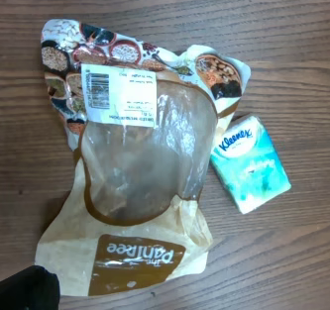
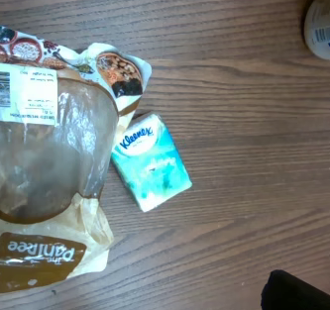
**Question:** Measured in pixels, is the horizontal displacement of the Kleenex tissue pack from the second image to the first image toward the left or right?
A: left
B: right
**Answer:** B

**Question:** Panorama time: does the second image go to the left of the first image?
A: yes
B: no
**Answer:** B

